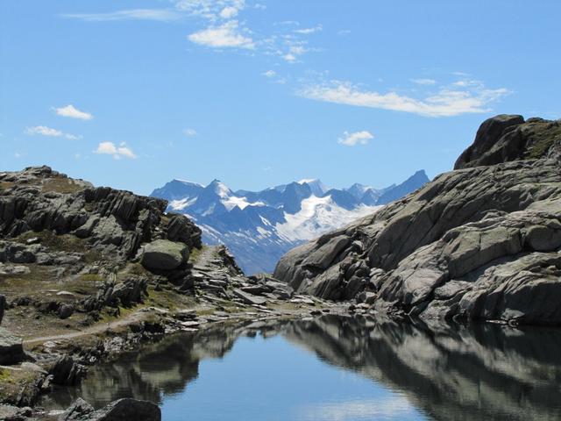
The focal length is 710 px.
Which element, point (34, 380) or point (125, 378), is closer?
point (34, 380)

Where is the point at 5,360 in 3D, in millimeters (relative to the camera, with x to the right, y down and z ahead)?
(-24979, 13665, 64875)

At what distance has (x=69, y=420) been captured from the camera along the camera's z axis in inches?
1989

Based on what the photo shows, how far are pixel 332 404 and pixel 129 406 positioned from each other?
24.9m

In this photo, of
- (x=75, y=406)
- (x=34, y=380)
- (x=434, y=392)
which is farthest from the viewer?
(x=434, y=392)

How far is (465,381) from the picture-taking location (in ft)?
261

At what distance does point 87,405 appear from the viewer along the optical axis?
52312 mm

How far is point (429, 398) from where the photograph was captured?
70.8 meters

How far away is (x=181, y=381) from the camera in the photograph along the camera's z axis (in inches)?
3108

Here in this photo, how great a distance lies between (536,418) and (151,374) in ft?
133

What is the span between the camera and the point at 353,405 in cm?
6838

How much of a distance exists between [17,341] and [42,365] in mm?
3375

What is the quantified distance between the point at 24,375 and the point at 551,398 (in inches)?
1932

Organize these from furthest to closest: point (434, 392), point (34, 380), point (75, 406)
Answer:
point (434, 392)
point (34, 380)
point (75, 406)

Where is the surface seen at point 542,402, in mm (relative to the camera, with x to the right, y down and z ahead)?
(24746, 18114, 67500)

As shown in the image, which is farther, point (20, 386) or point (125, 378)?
point (125, 378)

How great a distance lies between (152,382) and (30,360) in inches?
517

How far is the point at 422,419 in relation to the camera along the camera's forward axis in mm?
61875

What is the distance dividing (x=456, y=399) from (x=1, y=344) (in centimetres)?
4344

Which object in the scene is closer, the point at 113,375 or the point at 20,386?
the point at 20,386

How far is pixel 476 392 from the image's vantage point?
241ft

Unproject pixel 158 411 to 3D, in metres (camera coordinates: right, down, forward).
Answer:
(-9.16, 15.07, 53.47)

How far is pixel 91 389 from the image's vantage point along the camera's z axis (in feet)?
223
